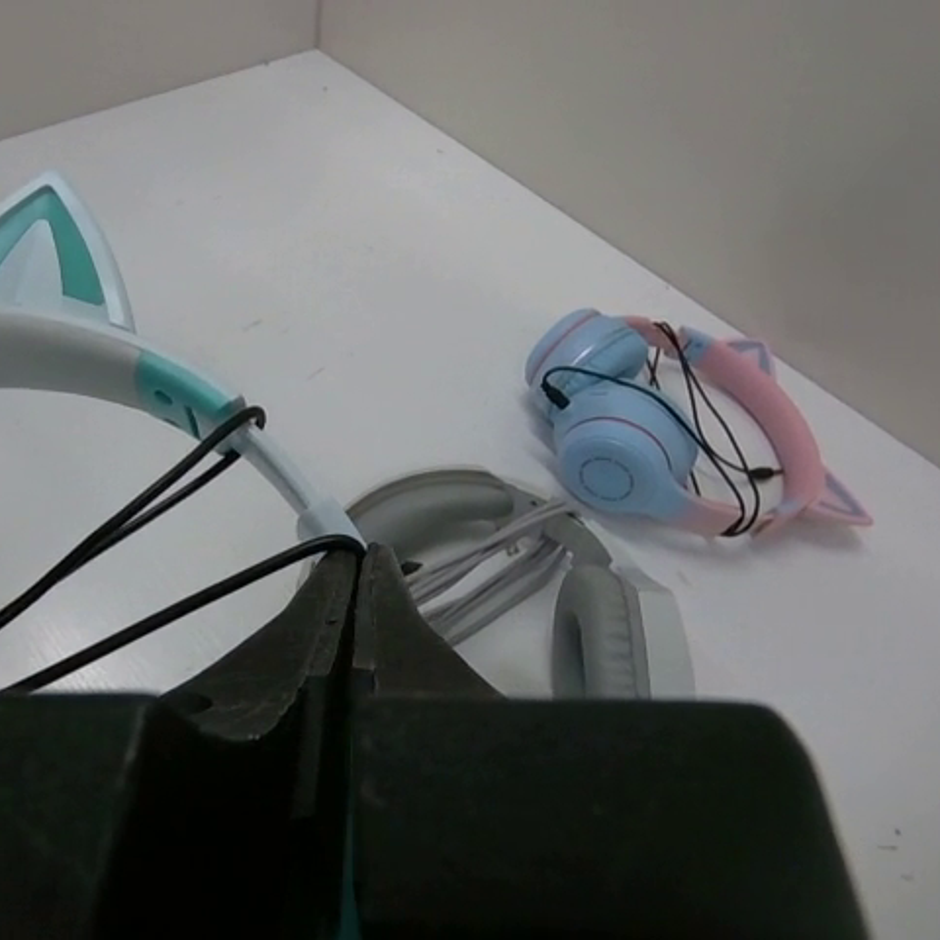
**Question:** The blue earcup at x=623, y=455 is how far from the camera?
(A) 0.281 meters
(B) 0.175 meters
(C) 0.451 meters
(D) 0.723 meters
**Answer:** (C) 0.451 meters

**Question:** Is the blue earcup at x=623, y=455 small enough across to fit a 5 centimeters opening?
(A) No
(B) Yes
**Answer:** (A) No

